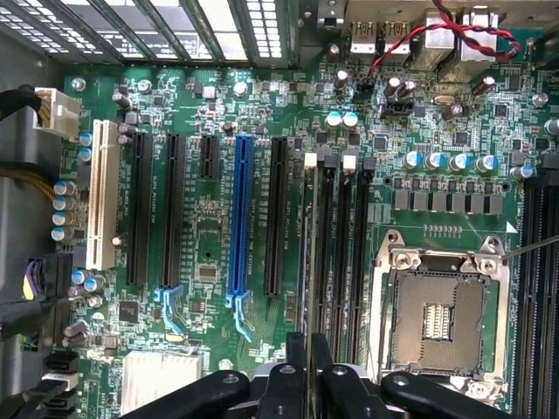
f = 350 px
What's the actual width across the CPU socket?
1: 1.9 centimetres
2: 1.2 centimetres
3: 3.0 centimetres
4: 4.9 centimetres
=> 4: 4.9 centimetres
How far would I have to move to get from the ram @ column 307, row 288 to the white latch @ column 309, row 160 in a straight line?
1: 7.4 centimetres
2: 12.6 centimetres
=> 1: 7.4 centimetres
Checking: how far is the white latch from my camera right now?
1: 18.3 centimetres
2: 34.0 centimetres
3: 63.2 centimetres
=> 1: 18.3 centimetres
